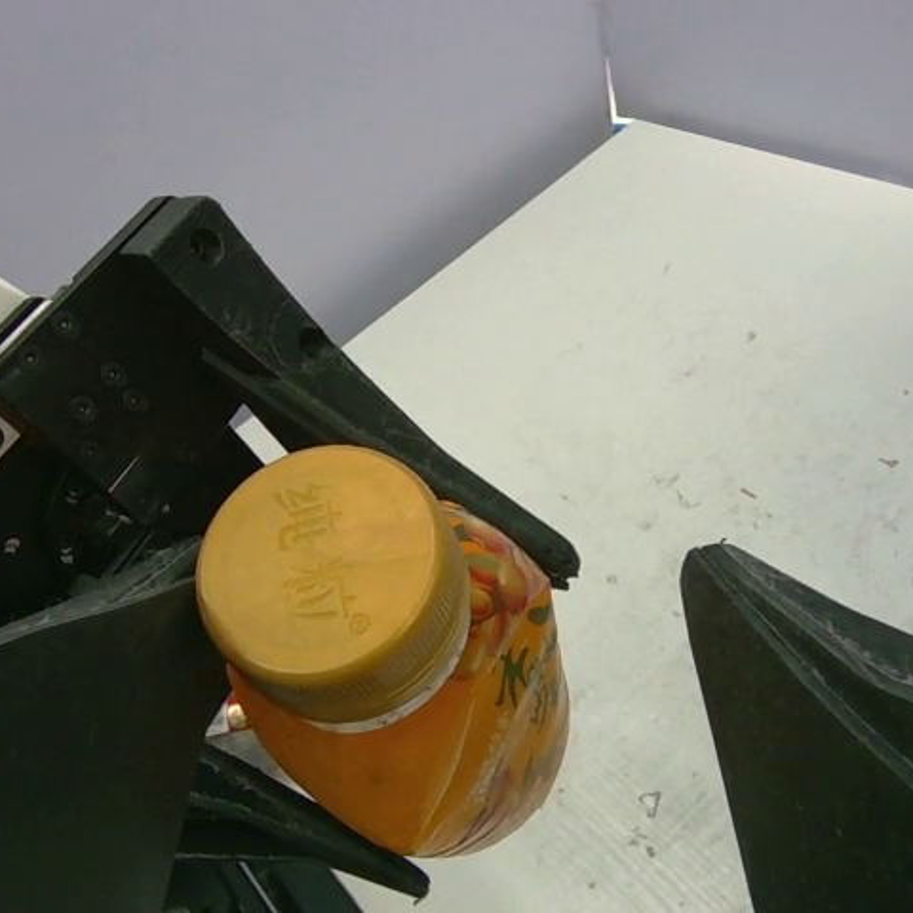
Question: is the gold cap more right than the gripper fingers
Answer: No

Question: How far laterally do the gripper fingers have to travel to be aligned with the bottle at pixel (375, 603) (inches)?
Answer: 0.4 left

